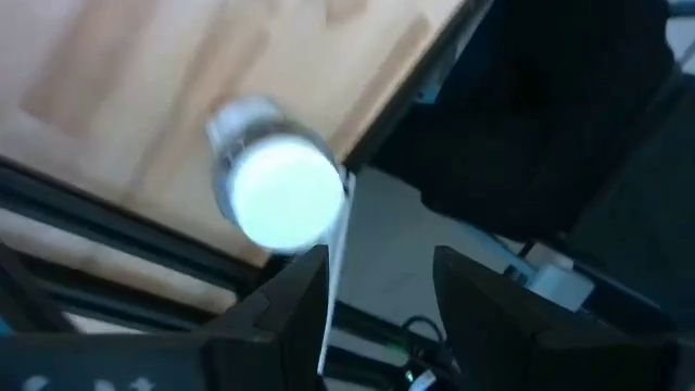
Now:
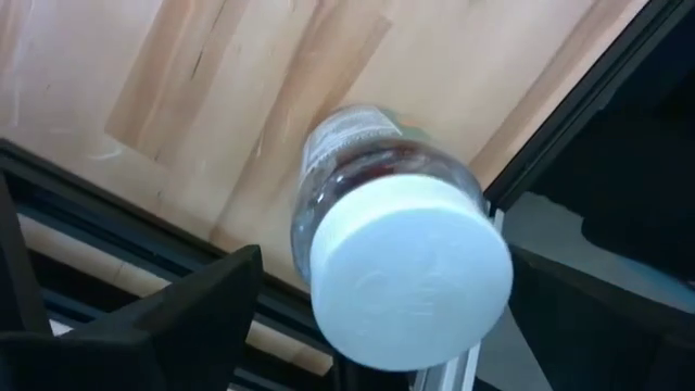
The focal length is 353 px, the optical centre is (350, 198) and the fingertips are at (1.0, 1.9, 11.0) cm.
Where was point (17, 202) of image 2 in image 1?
out of view
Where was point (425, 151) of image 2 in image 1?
[296, 127]
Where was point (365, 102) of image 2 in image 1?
[254, 92]
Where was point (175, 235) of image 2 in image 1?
[88, 199]
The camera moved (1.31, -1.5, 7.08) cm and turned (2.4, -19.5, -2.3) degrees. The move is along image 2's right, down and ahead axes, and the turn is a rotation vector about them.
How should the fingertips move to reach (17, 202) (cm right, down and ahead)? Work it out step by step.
In image 1: out of view, so can't triangulate
Depth by eye: about 16.1 cm
Right of the camera: about -15.4 cm
Down from the camera: about 0.2 cm
Offset = (right, down, depth) - fingertips = (-15.4, 0.2, 16.1) - (1.0, 1.9, 11.0) = (-16.4, -1.7, 5.1) cm
Between the fingers? no
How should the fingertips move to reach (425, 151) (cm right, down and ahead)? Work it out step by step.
In image 1: (296, 127)
Lens distortion: small, but there's too little parallax to triangulate reliably
Depth by eye: about 9.8 cm
Right of the camera = (x - centre x) * depth / focal length = (425 - 350) * 9.8 / 353 = 2.1 cm
Down from the camera = (y - centre y) * depth / focal length = (151 - 198) * 9.8 / 353 = -1.3 cm
Offset = (right, down, depth) - fingertips = (2.1, -1.3, 9.8) - (1.0, 1.9, 11.0) = (1.1, -3.2, -1.2) cm
Between the fingers? no
